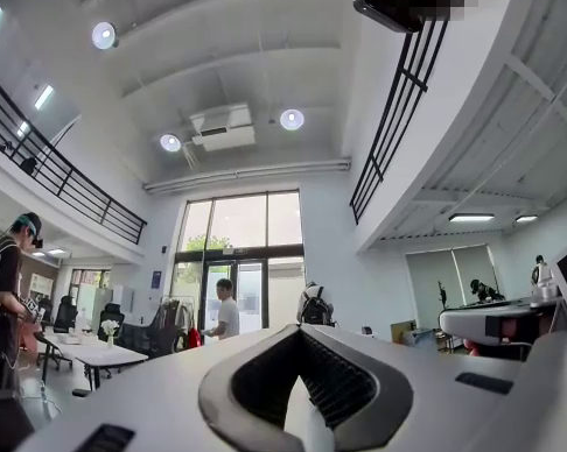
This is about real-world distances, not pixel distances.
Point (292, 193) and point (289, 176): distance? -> 0.50 metres
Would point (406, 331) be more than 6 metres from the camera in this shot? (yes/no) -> no
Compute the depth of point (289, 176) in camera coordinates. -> 4.94 metres
